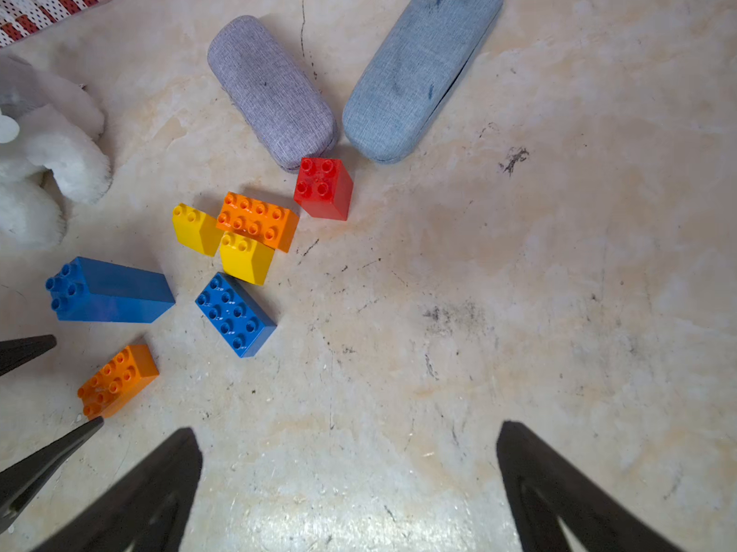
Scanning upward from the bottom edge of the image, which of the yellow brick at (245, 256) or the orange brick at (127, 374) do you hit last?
the yellow brick

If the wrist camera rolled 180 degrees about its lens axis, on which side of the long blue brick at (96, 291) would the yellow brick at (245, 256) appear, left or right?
left

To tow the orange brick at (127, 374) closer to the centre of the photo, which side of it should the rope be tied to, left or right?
right

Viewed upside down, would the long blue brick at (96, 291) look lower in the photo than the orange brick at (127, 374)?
yes

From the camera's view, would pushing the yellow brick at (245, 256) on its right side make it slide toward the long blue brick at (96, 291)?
yes

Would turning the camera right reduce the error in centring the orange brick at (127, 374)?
no

